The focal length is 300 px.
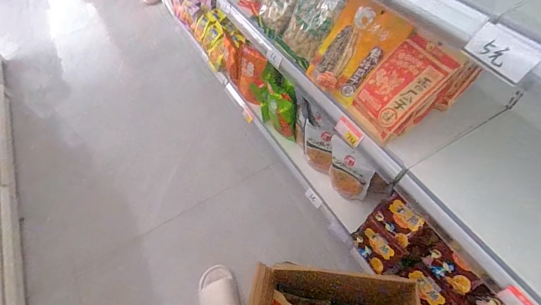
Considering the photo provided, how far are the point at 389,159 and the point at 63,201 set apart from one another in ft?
4.856

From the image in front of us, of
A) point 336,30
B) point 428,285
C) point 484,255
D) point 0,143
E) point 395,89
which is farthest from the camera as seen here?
point 0,143

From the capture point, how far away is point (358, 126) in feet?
2.241

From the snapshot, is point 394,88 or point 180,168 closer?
point 394,88

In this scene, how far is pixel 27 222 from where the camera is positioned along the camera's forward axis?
127.5 cm

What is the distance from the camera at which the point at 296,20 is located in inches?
30.98

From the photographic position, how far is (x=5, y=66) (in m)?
1.891

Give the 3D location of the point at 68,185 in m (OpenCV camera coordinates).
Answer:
(-0.987, 0.161, 1.448)

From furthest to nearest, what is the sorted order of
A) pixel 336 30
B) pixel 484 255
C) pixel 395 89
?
1. pixel 336 30
2. pixel 395 89
3. pixel 484 255

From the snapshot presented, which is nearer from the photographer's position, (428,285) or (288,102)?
(428,285)

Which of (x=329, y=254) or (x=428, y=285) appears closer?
(x=428, y=285)

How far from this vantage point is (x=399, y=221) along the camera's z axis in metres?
0.811

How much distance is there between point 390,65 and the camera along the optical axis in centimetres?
62.6

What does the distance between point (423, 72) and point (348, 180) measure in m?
0.439

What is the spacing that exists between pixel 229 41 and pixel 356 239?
0.897 m

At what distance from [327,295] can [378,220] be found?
268 millimetres

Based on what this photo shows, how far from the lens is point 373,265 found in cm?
85.2

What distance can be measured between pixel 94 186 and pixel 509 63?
1707 mm

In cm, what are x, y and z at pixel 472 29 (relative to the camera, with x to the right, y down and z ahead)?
(23.5, -14.3, 34.7)

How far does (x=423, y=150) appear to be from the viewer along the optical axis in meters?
0.781

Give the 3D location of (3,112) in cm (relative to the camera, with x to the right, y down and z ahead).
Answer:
(-133.6, -19.7, 148.4)

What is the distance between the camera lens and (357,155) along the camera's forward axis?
83.8 centimetres

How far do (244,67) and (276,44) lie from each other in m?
0.390
